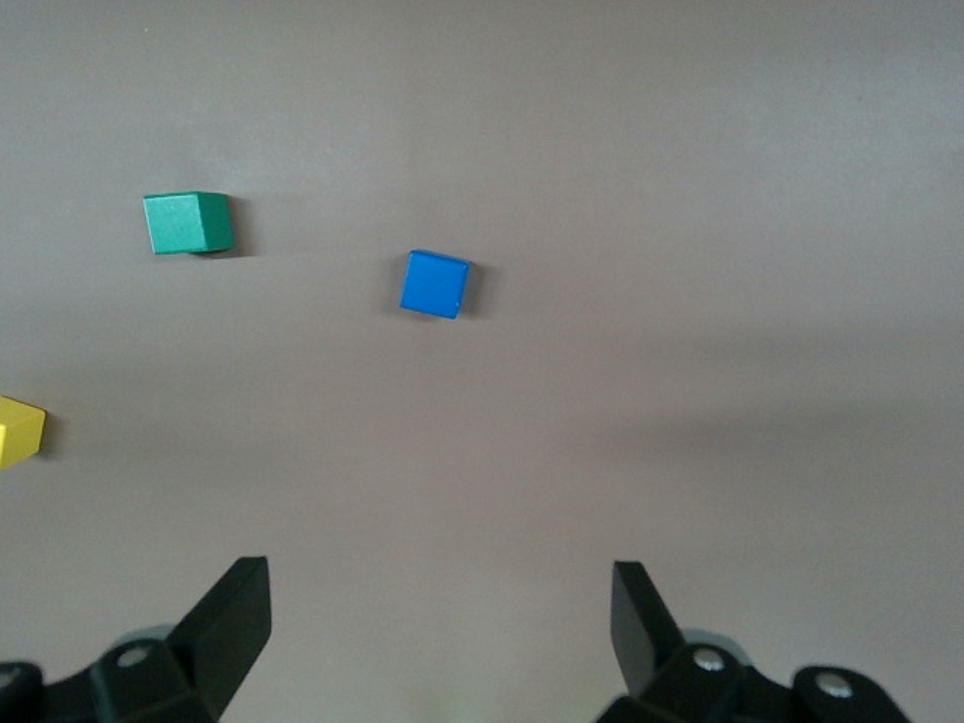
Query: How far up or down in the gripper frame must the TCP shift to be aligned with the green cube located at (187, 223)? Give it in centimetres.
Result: up 14.0
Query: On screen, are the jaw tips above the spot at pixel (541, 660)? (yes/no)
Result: Yes
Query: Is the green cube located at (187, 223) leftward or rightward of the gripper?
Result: left
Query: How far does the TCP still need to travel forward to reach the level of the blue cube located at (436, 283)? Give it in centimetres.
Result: 34.5
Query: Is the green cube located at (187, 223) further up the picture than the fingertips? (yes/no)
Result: Yes
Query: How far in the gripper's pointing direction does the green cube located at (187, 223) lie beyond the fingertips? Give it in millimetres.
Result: 353
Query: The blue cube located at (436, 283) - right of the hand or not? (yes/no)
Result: No
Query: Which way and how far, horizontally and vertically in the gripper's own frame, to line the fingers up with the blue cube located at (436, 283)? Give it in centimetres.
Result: left 2.8, then up 8.8
